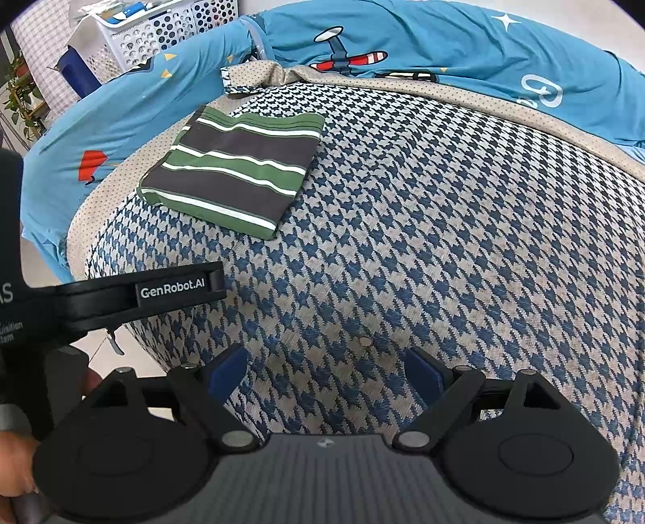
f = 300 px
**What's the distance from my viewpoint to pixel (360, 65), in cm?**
44.4 centimeters

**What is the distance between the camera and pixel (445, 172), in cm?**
30.3 centimeters

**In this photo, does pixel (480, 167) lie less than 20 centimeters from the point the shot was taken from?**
no

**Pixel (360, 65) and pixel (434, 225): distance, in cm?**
38.6 centimeters

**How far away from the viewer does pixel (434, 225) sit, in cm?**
26.7 centimeters

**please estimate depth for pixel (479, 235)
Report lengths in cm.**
25.4 centimeters

